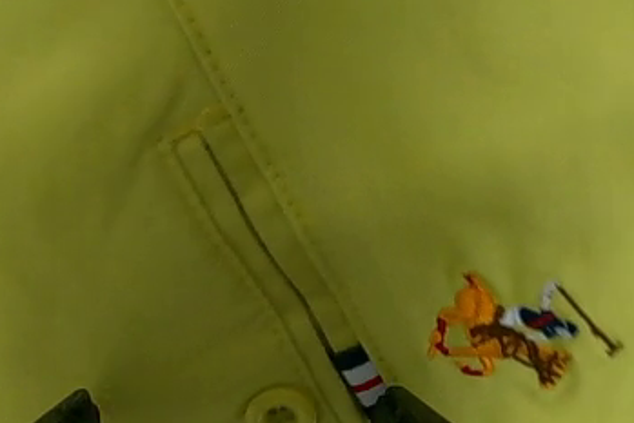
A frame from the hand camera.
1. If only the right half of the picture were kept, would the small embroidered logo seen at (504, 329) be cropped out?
no
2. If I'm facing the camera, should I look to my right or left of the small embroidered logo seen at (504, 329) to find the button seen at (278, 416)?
right
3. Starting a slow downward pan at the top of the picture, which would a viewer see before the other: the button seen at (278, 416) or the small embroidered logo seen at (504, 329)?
the small embroidered logo
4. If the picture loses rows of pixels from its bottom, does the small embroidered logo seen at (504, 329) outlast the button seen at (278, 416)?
yes
